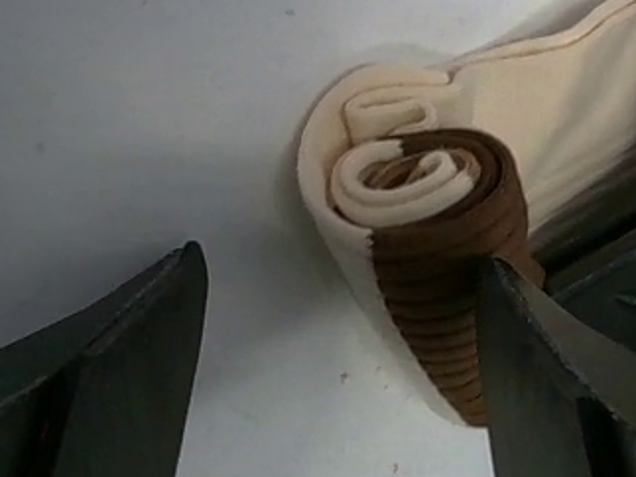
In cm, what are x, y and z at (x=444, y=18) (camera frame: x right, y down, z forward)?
(3.0, -5.2, 17.8)

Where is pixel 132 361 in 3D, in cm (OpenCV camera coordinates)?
(-2.5, 1.7, 10.9)

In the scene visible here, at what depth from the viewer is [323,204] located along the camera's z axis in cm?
15.8

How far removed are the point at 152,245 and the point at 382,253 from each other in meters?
0.044

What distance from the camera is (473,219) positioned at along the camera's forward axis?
147 millimetres

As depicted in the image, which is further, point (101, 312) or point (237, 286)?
point (237, 286)

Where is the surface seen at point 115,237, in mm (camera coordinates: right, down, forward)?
(-37, 0, 144)

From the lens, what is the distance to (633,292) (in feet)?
0.619

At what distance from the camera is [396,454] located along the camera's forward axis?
8.73 inches

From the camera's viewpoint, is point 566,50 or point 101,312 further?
point 566,50

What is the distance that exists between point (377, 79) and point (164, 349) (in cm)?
7.8

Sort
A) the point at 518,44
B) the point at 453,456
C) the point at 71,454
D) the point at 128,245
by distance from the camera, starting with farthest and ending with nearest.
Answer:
the point at 453,456
the point at 518,44
the point at 128,245
the point at 71,454

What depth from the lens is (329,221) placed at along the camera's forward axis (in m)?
0.155

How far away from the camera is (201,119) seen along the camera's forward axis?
0.147 meters

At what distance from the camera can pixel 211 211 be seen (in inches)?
6.13

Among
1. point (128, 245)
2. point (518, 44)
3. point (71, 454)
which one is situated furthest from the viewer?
point (518, 44)

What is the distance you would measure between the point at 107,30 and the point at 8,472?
80mm

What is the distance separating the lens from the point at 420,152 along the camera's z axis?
0.523ft

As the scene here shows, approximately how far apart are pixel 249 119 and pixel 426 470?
13.1cm

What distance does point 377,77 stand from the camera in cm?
16.9

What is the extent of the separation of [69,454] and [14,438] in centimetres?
1.4

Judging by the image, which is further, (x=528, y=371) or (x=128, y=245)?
(x=128, y=245)
